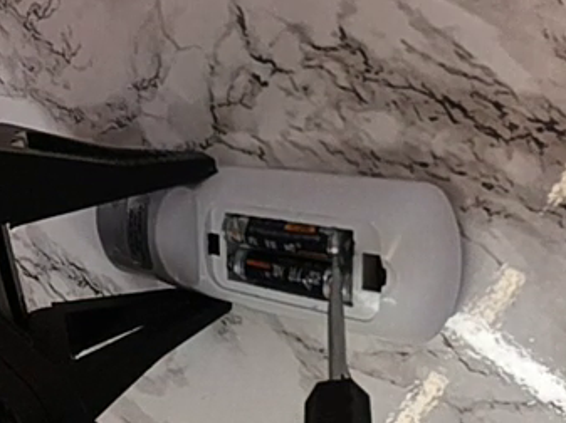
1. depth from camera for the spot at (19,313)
19 cm
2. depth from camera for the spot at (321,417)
10 cm
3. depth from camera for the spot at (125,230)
20 cm
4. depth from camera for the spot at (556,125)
14 cm
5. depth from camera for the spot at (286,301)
17 cm
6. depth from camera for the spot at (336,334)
13 cm
